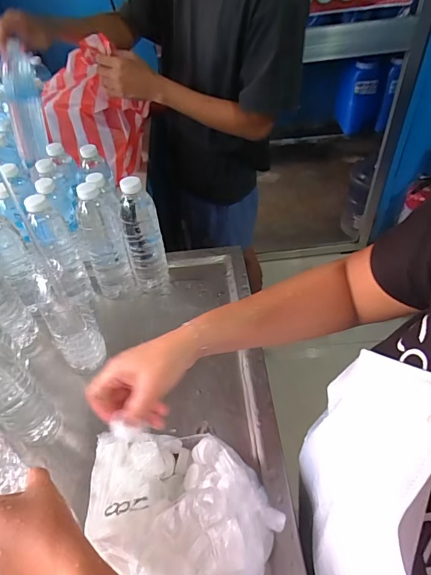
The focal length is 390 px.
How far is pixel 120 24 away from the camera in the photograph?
0.940 metres

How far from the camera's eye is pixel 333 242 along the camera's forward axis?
2.004 metres

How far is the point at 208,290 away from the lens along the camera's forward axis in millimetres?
704

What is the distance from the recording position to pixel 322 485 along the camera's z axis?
39.5 cm

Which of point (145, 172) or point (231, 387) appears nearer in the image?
point (231, 387)

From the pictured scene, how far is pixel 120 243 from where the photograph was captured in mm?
650

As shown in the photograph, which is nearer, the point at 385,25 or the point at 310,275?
the point at 310,275

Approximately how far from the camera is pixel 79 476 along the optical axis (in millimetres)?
499

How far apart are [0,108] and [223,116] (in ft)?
1.750

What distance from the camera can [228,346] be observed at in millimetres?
437

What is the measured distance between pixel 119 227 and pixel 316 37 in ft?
3.423

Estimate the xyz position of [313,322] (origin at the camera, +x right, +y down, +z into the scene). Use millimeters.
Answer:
(112, 41, 451)

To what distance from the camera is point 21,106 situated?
0.725 metres

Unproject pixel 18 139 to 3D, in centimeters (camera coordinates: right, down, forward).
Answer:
(-39.9, -29.9, 77.5)

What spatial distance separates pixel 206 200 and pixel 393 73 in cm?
182.8

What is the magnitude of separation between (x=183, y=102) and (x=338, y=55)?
79.7cm

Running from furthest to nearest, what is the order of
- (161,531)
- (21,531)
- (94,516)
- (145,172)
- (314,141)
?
(314,141)
(145,172)
(94,516)
(161,531)
(21,531)

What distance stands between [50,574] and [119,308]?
16.67 inches

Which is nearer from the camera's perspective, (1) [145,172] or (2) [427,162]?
(1) [145,172]

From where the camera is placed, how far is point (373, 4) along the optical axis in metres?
1.225

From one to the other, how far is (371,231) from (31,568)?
1.965m

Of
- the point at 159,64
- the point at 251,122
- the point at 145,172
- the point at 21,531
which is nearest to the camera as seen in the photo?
the point at 21,531

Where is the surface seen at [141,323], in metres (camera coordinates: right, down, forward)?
(-0.128, 0.061, 0.663)
